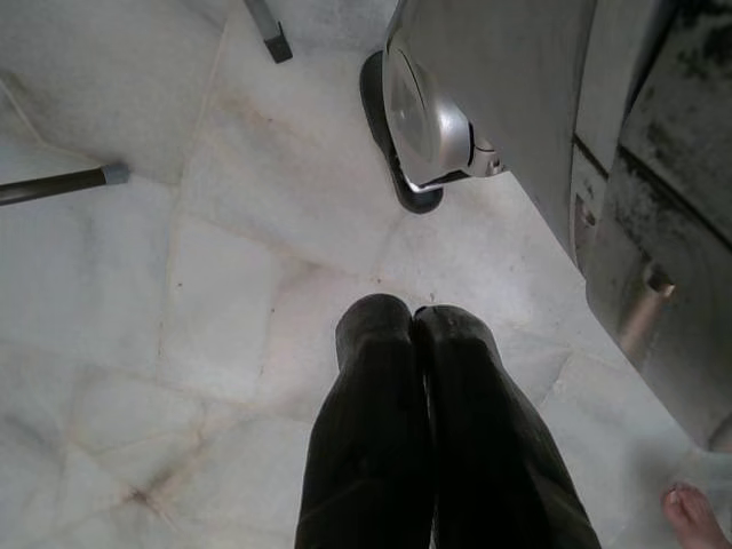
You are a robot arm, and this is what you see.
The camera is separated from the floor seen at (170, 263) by 24.2 in.
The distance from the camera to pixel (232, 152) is 22.5 in.
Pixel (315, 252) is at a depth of 24.3 in.
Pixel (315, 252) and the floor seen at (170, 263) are 7.6 in apart.
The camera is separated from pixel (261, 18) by 19.4 in.
